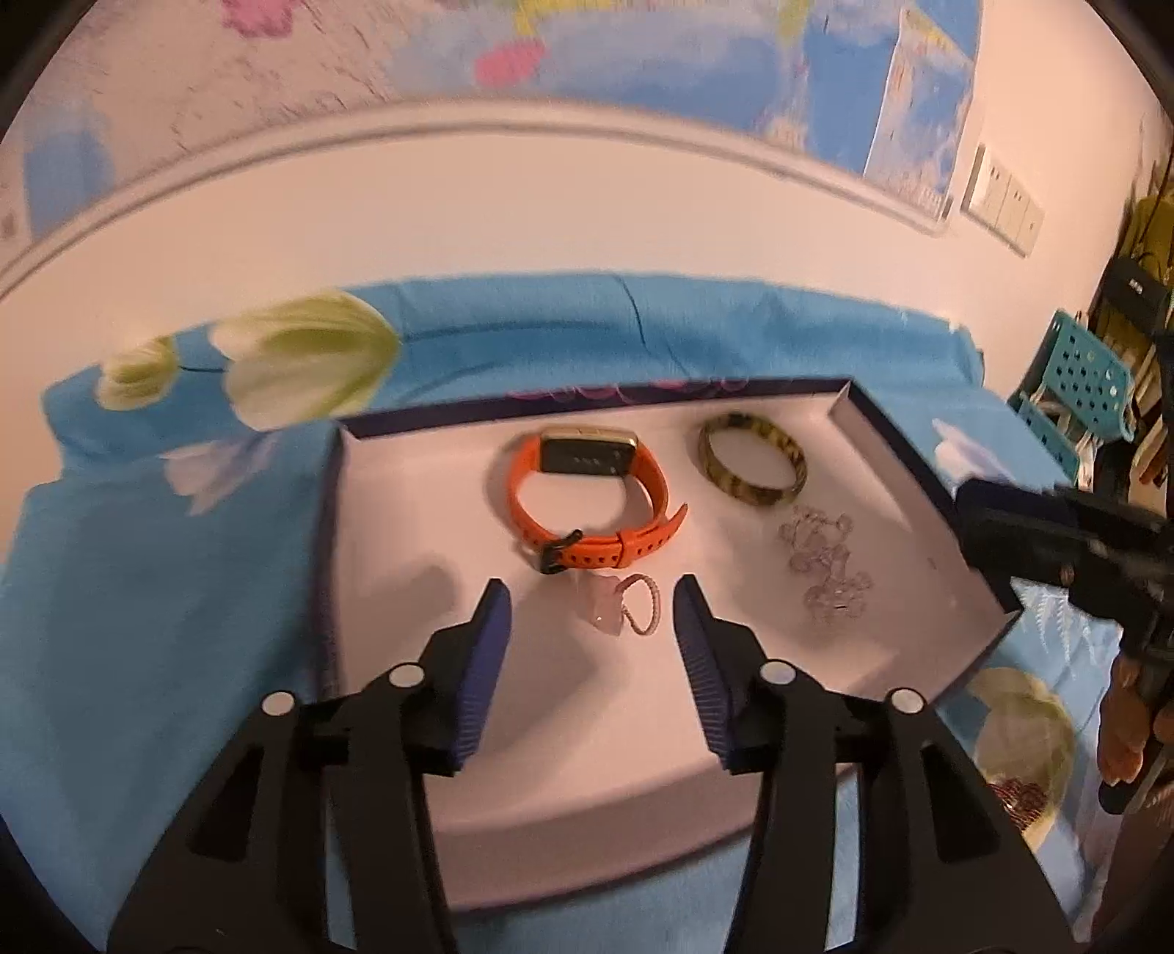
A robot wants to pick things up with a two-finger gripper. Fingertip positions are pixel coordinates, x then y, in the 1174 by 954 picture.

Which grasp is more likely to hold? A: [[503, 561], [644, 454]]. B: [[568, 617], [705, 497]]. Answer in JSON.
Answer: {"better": "A", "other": "slips"}

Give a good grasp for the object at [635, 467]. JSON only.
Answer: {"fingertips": [[492, 483], [699, 525]]}

